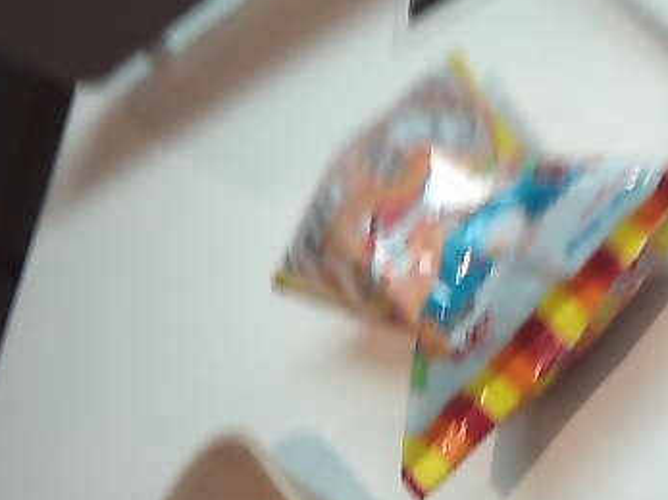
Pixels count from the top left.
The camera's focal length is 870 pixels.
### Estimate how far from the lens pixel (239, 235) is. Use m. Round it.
Pixel (239, 235) sits about 0.58 m away.

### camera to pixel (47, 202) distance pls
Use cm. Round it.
Somewhere near 91 cm.

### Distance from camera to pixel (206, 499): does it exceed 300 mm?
yes

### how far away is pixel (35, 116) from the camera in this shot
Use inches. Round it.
The camera is 131 in from pixel (35, 116).

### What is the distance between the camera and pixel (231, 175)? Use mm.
Somewhere near 619 mm.

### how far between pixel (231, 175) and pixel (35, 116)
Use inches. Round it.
About 114 in.

